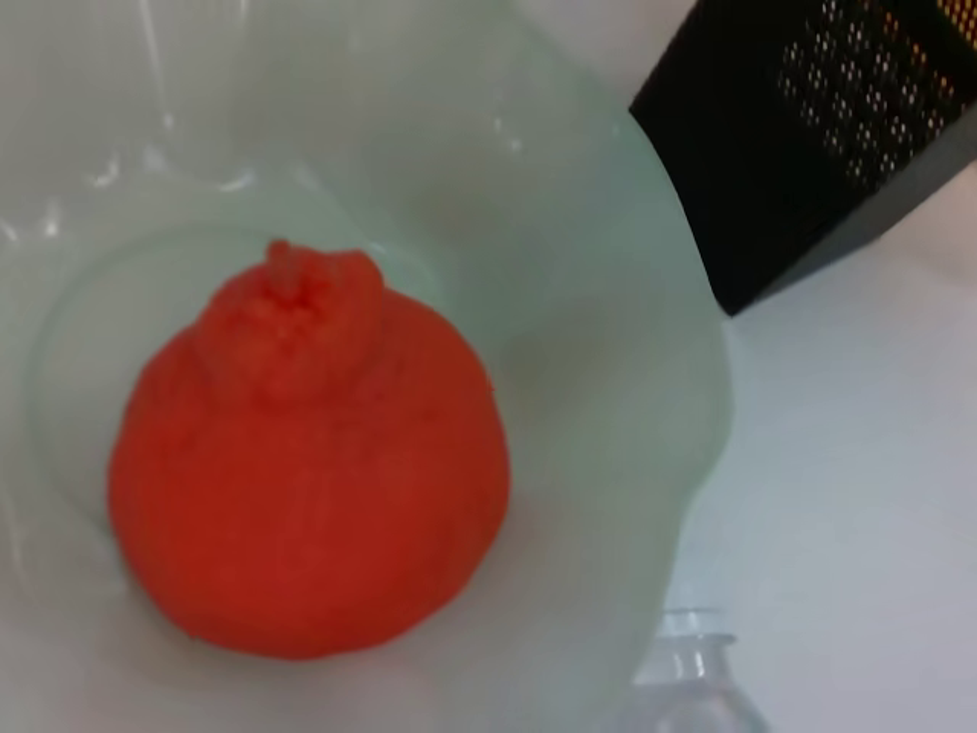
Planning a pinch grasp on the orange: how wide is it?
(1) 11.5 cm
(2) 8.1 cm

2

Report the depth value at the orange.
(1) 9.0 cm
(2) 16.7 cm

2

